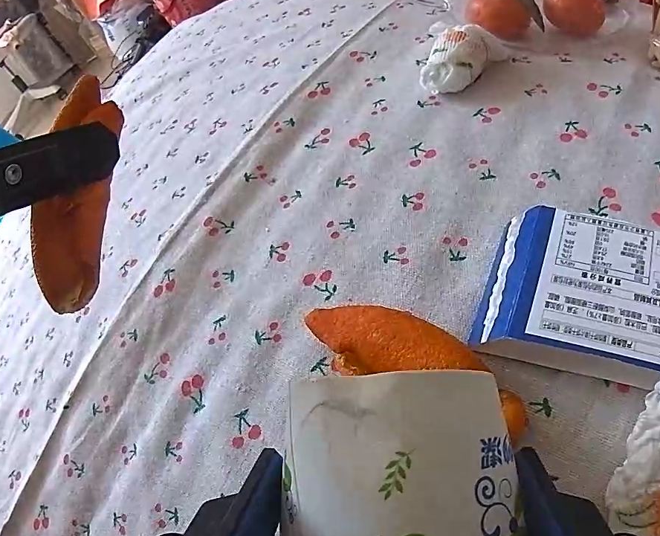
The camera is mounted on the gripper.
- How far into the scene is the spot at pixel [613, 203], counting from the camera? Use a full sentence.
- The estimated depth of the spot at pixel [613, 203] from the camera is 16.7 centimeters.
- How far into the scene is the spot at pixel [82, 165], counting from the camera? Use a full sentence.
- The estimated depth of the spot at pixel [82, 165] from the camera is 12.1 centimeters.
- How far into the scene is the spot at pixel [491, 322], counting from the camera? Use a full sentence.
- The estimated depth of the spot at pixel [491, 322] from the camera is 15.0 centimeters.
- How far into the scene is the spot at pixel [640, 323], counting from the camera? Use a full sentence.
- The estimated depth of the spot at pixel [640, 323] from the camera is 12.1 centimeters.
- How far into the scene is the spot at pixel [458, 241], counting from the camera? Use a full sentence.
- The estimated depth of the spot at pixel [458, 241] from the camera is 18.7 centimeters.
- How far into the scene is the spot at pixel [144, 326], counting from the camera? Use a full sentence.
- The estimated depth of the spot at pixel [144, 326] from the camera is 23.2 centimeters.
